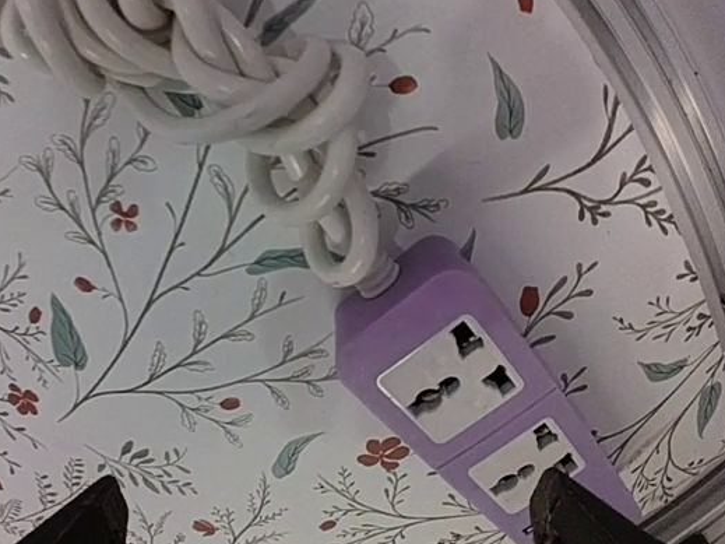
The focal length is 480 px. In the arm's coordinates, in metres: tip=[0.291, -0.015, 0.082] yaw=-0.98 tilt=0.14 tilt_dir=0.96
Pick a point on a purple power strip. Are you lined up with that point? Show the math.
Purple power strip: pixel (493, 459)
Where the gripper would land: (337, 349)
Offset right in the image ≈ 0.052 m
Offset up in the image ≈ -0.027 m
Image right, in the arm's axes = (cos(yaw), sin(yaw)) = (cos(-0.98), sin(-0.98)) = (0.557, -0.830)
Image up, in the arm's axes = (-sin(yaw), cos(yaw)) = (0.830, 0.557)
Move = offset right × image right + offset up × image up = 0.052 × (0.557, -0.830) + (-0.027) × (0.830, 0.557) = (0.007, -0.058) m
Goal = tip + move = (0.291, -0.015) + (0.007, -0.058) = (0.298, -0.073) m
Length of the move = √(0.007² + (-0.058)²) = 0.058 m
Lined up (within 0.02 m)? 0.058 ≥ 0.02, so no
